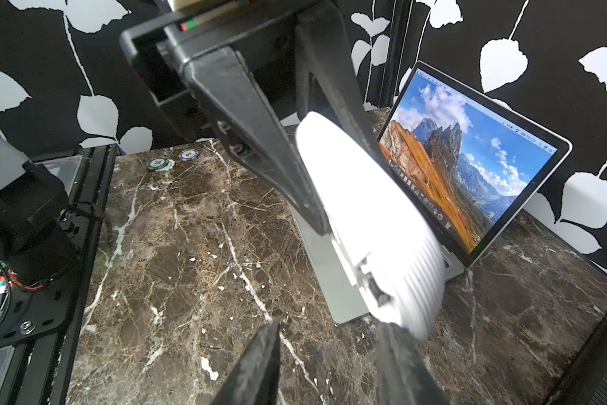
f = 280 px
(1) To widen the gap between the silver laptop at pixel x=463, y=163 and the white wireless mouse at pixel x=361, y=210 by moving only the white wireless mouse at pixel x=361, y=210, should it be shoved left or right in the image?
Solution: left
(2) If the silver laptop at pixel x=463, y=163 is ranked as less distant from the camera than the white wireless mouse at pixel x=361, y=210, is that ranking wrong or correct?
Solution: wrong
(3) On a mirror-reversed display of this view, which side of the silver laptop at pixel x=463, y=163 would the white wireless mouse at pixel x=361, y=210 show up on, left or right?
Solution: right
